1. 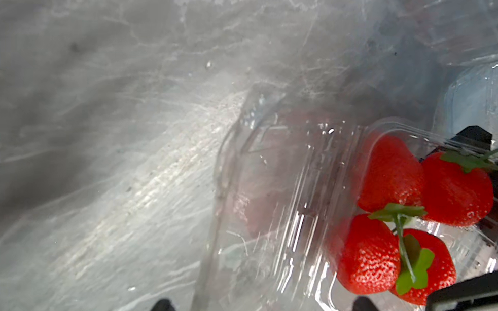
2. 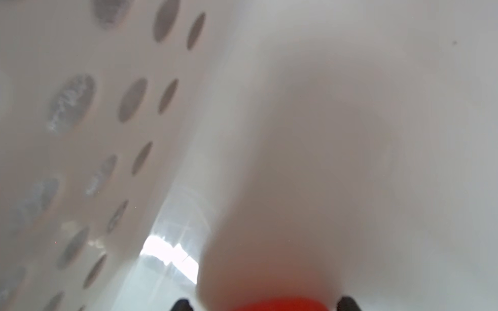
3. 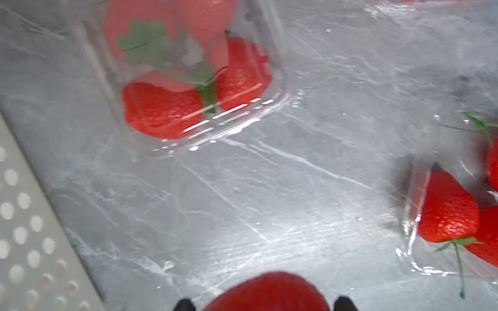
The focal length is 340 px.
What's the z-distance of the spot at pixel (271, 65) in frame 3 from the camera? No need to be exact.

Looks like 0.21 metres.

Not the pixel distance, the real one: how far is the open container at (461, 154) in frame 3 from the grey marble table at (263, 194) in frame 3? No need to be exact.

Somewhere around 0.14 metres.

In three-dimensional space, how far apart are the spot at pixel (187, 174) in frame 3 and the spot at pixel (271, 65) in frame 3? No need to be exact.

It's about 0.09 metres.

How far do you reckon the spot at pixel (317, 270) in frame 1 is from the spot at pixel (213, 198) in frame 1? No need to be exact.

roughly 0.10 metres

